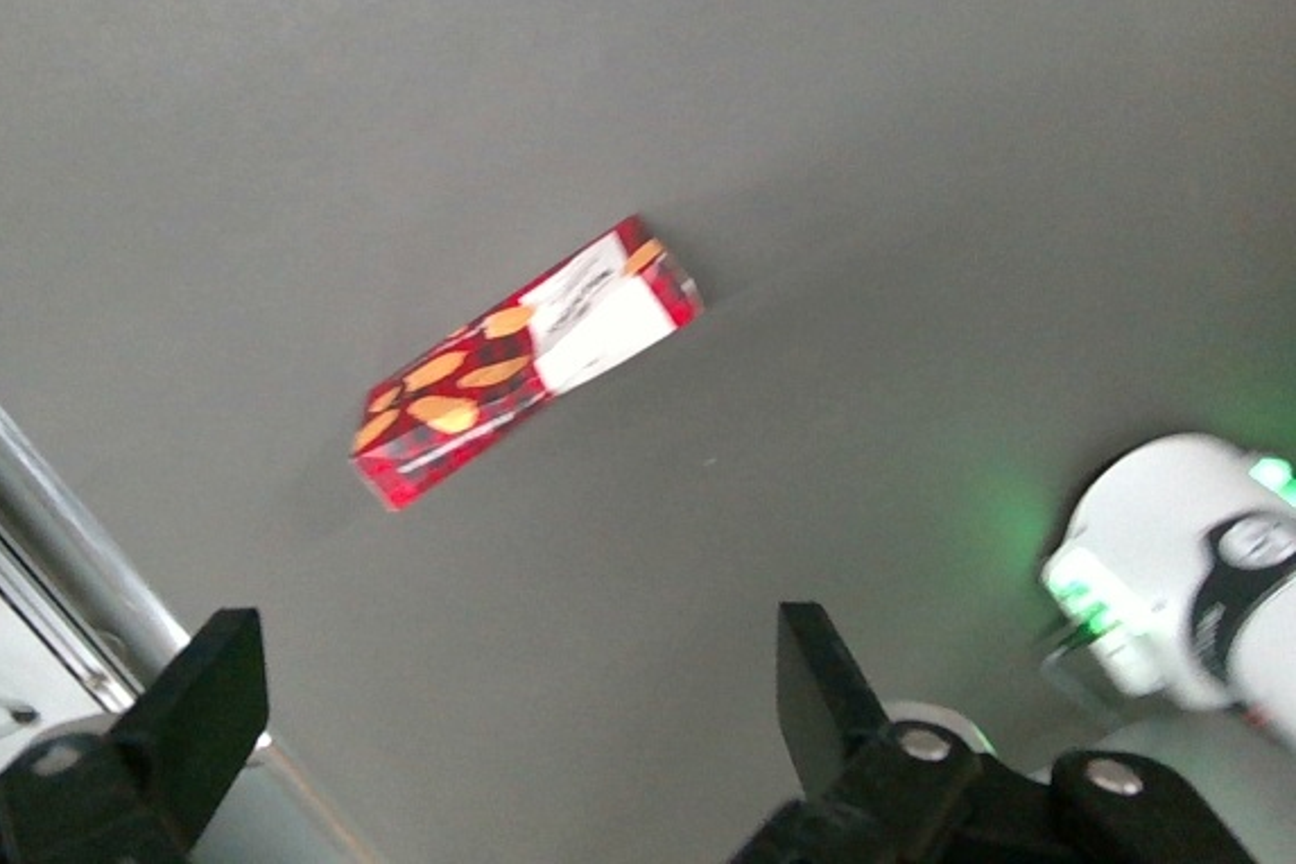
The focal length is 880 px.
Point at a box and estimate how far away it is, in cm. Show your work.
Position in the image: (528, 363)
Edges: (357, 470), (676, 258)
Size in the image = √((676 - 357)² + (470 - 258)²) = 383 px
Physical size ≈ 21.6 cm
Distance = focal length · physical size / size in the image = 880 · 21.6 / 383 = 49.6 cm
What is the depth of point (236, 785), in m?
0.69
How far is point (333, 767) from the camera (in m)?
0.69
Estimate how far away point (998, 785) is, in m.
0.10
